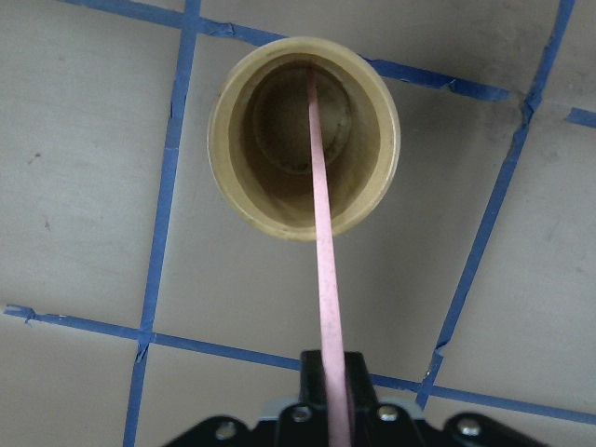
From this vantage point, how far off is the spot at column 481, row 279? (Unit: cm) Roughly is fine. Approx. 33 centimeters.
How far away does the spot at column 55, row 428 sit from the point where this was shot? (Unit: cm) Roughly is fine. Approx. 37 centimeters.
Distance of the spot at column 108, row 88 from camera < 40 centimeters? Yes.
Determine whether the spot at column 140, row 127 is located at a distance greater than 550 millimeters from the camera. No.
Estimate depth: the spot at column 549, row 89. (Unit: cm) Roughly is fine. Approx. 29 centimeters.
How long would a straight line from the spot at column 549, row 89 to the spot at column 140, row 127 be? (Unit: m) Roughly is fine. Approx. 0.28 meters.
